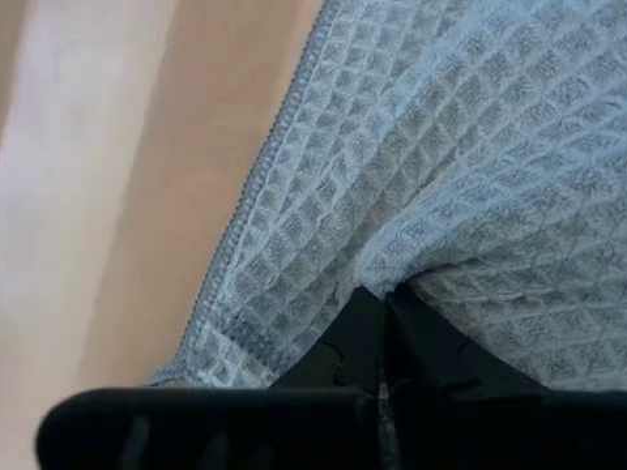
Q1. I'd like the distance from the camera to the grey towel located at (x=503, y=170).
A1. ~9.0 centimeters.

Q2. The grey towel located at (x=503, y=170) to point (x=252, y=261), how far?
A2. ~6.5 centimeters.

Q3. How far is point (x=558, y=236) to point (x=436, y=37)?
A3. ~5.4 centimeters.

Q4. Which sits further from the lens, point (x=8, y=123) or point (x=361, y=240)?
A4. Point (x=8, y=123).

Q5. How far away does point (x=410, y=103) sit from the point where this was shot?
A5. ~10.0 centimeters.

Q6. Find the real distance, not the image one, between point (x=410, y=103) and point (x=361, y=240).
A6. ~3.5 centimeters.

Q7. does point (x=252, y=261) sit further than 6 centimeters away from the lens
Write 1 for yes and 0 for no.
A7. 1

